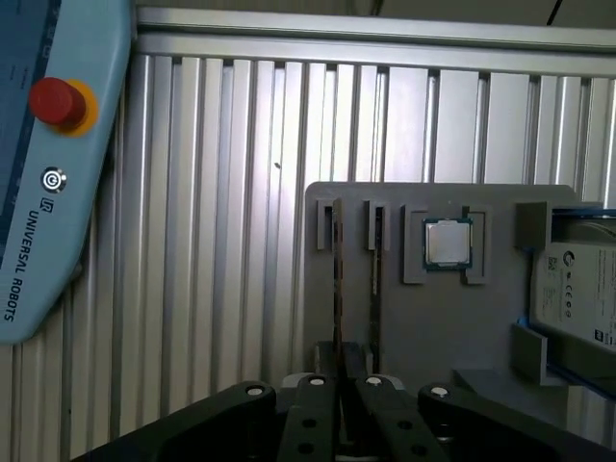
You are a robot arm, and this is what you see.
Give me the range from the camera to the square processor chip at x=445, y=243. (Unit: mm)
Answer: 276 mm from the camera.
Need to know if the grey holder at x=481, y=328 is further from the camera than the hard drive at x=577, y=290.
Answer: yes
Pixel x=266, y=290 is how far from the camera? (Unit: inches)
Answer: Looks like 11.6 in.
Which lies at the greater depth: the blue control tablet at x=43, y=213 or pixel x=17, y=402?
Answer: Pixel x=17, y=402 is further.
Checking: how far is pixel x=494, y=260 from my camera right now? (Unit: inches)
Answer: Close to 11.4 in.
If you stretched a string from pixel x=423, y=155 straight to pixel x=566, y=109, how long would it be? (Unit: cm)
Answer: 11.7 cm or so.
